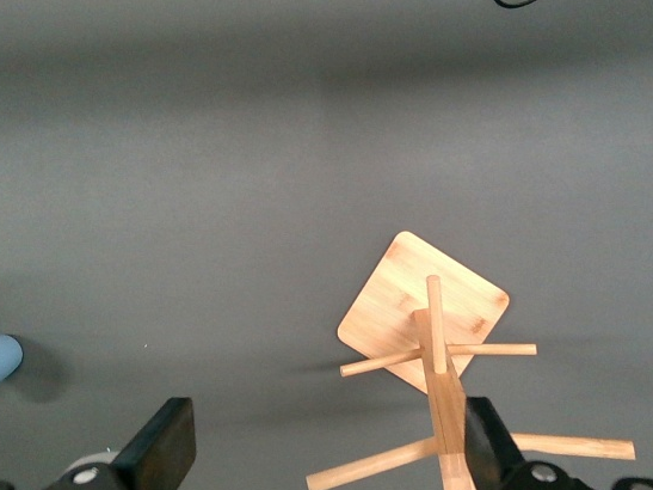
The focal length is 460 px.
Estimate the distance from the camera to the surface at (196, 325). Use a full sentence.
The estimated depth of the surface at (196, 325) from the camera is 0.624 m.
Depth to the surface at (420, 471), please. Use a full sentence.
The surface at (420, 471) lies at roughly 0.597 m from the camera.
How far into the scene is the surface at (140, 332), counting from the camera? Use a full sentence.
The surface at (140, 332) has a depth from the camera of 0.636 m.
